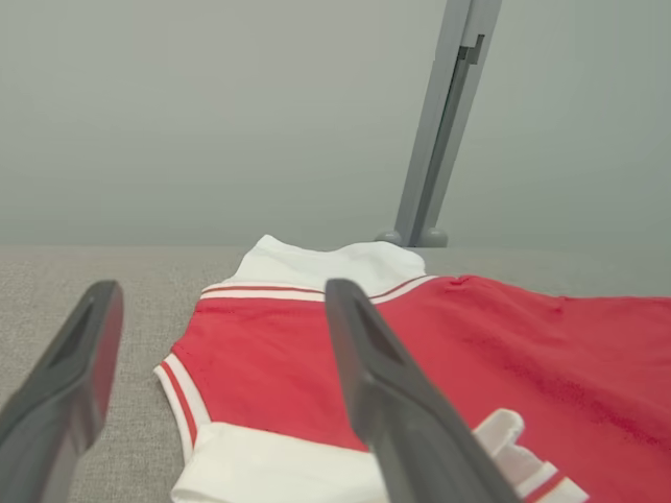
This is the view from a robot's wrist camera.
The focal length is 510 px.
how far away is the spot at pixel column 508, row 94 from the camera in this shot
28.2 inches.
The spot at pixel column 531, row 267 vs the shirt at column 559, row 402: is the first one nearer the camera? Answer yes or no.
No.
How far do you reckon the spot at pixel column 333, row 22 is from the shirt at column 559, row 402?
19.5 inches.
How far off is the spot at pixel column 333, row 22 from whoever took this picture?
24.0 inches.
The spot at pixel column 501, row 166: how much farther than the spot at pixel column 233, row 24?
7.4 inches.
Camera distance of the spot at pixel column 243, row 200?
27.0 inches.
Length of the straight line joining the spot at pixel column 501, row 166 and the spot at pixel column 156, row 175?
18.9 inches.
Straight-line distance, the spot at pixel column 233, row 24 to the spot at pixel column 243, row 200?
8.7 inches.
